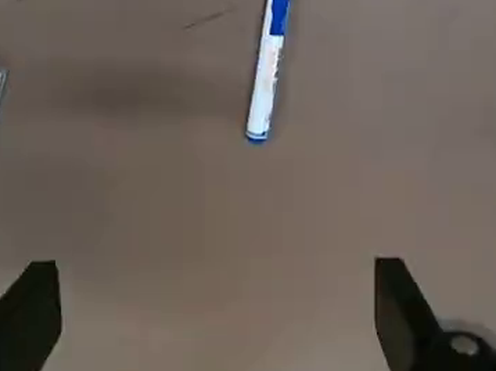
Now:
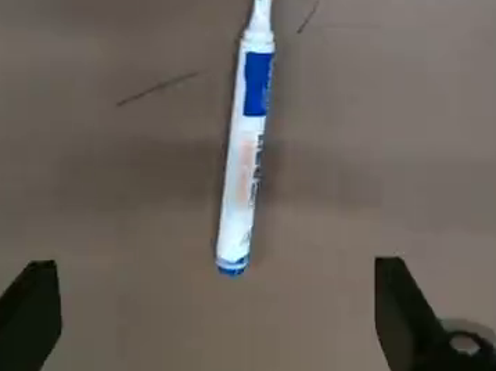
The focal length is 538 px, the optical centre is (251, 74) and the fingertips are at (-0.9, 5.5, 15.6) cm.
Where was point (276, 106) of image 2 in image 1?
[291, 32]
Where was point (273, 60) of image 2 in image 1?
[290, 0]
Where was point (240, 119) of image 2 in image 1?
[267, 37]
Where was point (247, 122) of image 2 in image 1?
[272, 39]
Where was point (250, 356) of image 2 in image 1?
[266, 202]
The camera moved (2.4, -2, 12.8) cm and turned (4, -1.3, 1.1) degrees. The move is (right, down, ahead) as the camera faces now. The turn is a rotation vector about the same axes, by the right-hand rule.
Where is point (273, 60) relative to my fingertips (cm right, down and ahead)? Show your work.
Same point in image 1: (290, 0)
Lens distortion: small
Without the rotation = (290, 0) rotated by (-4, 1.3, -1.1) degrees = (301, 37)
Parallax in x = 301 − 273 = 28 px
Pixels from centre = 301 − 251 = 50 px
Depth = (focal length × move right − pixels from centre × move ahead) ÷ parallax = (538 × 2.4 − 50 × 12.8) ÷ 28 = (1291.2 − 640) ÷ 28 = 651.2 ÷ 28 = 23.3 cm
Right of the camera = (x − centre x) × depth ÷ focal length = (273 − 251) × 23.3 ÷ 538 = 1.0 cm
Down from the camera = (y − centre y) × depth ÷ focal length = (60 − 74) × 23.3 ÷ 538 = -0.6 cm
Offset = (right, down, depth) − fingertips = (1.0, -0.6, 23.3) − (-0.9, 5.5, 15.6) = (1.9, -6.1, 7.7) cm
Would the fingertips close on that exact spot? no
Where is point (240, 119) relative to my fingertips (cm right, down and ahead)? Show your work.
Same point in image 1: (267, 37)
Lens distortion: small
Without the rotation = (267, 37) rotated by (-4, 1.3, -1.1) degrees = (279, 74)
Parallax in y = 74 − 119 = -45 px
Pixels from centre = 74 − 74 = 0 px
Depth = (focal length × move down − pixels from centre × move ahead) ÷ parallax = (538 × (-2) − 0 × 12.8) ÷ (-45) = (-1076 − 0) ÷ (-45) = -1076 ÷ (-45) = 23.9 cm
Right of the camera = (x − centre x) × depth ÷ focal length = (240 − 251) × 23.9 ÷ 538 = -0.5 cm
Down from the camera = (y − centre y) × depth ÷ focal length = (119 − 74) × 23.9 ÷ 538 = 2.0 cm
Offset = (right, down, depth) − fingertips = (-0.5, 2.0, 23.9) − (-0.9, 5.5, 15.6) = (0.4, -3.5, 8.3) cm
Would the fingertips close on that exact spot? no
